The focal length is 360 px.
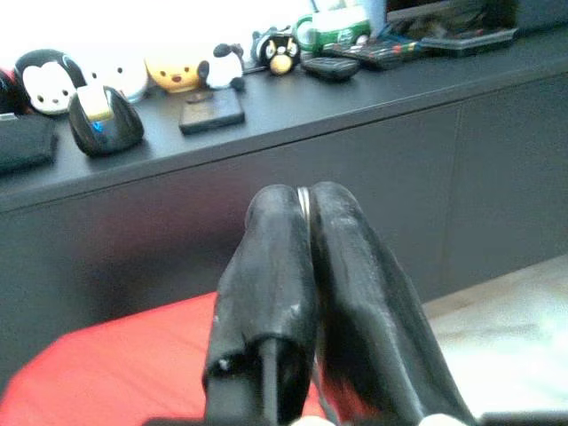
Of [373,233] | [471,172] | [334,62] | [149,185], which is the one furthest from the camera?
[334,62]

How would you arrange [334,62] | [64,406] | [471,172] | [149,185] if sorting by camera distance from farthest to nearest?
[334,62], [471,172], [149,185], [64,406]

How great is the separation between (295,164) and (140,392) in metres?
0.230

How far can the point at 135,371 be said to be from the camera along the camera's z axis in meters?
0.273

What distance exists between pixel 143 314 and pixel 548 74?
1.620ft

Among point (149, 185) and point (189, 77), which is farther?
point (189, 77)

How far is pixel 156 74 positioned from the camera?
565 millimetres

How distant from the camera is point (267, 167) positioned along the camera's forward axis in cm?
34.9

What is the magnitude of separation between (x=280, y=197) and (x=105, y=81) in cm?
58.3

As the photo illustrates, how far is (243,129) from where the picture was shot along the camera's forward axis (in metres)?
0.359

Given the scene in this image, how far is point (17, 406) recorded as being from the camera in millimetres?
266

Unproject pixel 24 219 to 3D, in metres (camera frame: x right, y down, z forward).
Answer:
(-0.231, 0.008, 0.318)

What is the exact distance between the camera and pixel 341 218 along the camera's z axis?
0.072 metres

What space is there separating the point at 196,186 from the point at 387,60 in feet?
1.136

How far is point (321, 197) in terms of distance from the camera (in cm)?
8.2

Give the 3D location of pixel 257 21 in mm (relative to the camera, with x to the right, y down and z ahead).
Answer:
(-53, -372, 704)

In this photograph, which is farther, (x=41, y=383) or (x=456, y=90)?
(x=456, y=90)

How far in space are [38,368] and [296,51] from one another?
535 mm

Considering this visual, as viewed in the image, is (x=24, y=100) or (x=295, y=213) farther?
(x=24, y=100)

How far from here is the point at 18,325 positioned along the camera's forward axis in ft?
1.169

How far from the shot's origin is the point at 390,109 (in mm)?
364

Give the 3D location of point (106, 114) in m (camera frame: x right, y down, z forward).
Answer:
(-0.174, -0.094, 0.349)

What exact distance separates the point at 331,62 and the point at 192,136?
254mm
